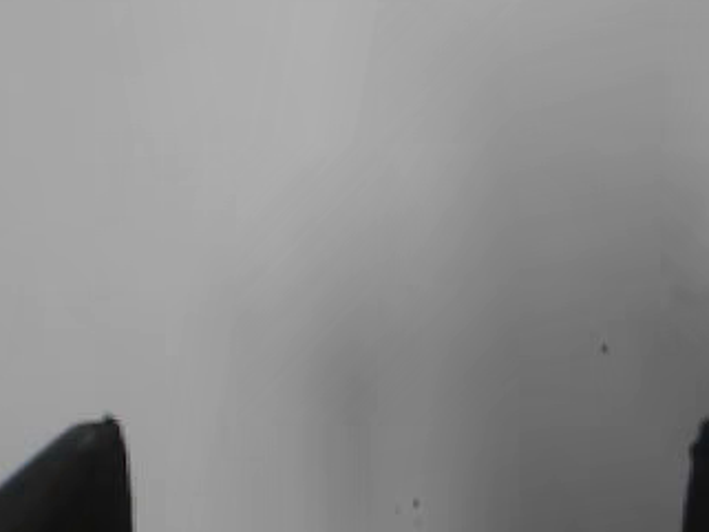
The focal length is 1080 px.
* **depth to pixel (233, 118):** 249 mm
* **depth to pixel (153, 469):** 266 mm
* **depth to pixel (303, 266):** 252 mm
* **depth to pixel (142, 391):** 263 mm
